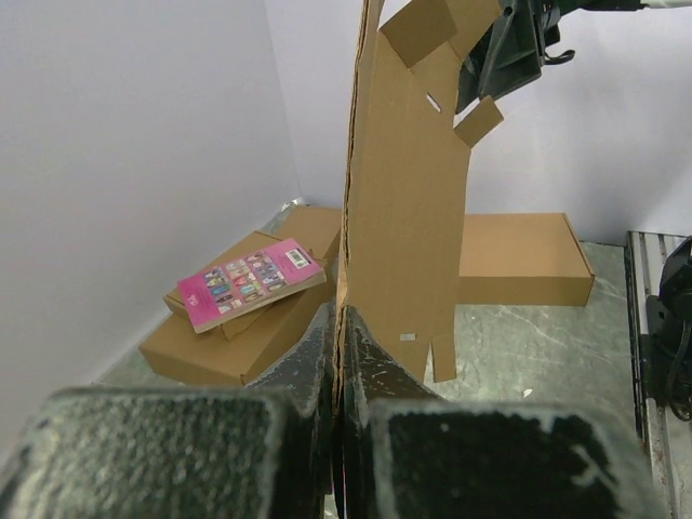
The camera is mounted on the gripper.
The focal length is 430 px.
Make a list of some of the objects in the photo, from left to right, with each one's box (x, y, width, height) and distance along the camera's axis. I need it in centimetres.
1. brown cardboard box: [141, 207, 200, 178]; 59.2 cm
2. brown cardboard box: [163, 205, 178, 136]; 86.2 cm
3. pink book: [177, 239, 150, 94]; 61.1 cm
4. brown cardboard box: [456, 213, 139, 93]; 66.5 cm
5. metal rail: [625, 232, 67, 287]; 46.8 cm

